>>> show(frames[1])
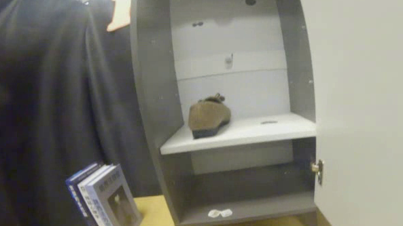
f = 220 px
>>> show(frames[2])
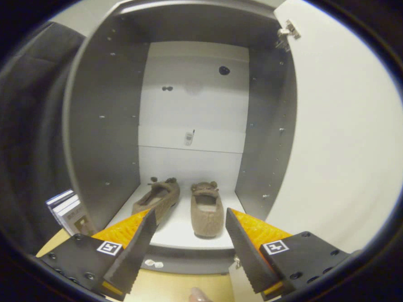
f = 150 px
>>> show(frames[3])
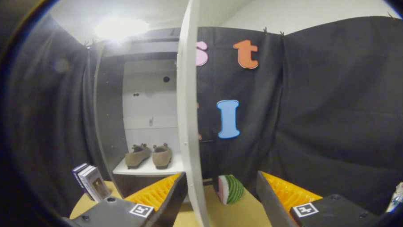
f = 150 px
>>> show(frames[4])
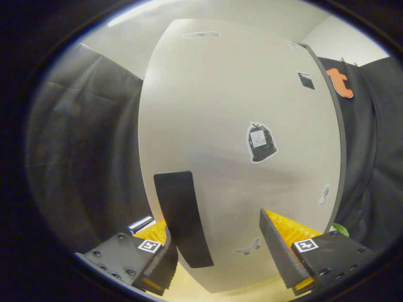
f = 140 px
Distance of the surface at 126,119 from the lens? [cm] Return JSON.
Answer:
{"value_cm": 74.0}
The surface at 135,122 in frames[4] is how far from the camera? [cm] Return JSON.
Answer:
{"value_cm": 80.2}
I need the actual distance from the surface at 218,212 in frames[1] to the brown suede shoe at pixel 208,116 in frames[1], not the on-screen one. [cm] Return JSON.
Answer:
{"value_cm": 26.1}
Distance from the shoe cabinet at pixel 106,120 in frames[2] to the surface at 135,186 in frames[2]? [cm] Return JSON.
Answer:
{"value_cm": 26.6}
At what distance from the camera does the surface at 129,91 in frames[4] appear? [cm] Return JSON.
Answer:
{"value_cm": 74.8}
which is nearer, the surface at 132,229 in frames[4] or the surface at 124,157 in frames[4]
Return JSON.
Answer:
{"value": "surface at 132,229 in frames[4]"}
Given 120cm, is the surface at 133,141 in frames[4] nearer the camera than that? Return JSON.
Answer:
{"value": true}
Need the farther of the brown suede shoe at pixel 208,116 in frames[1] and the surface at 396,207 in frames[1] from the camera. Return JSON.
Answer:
{"value": "brown suede shoe at pixel 208,116 in frames[1]"}
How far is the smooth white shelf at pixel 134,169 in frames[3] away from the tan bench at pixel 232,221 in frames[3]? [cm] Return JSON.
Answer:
{"value_cm": 52.7}
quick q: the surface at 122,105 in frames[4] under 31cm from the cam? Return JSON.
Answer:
{"value": false}
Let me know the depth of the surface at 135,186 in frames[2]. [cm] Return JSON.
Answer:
{"value_cm": 42.4}
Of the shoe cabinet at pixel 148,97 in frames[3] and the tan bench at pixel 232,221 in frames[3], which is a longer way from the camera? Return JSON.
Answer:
{"value": "shoe cabinet"}
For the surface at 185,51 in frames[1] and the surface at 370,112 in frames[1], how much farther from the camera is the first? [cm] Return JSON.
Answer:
{"value_cm": 43.5}
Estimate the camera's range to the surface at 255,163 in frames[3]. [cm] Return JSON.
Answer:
{"value_cm": 101.4}
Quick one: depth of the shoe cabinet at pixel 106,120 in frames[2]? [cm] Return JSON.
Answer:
{"value_cm": 25.1}
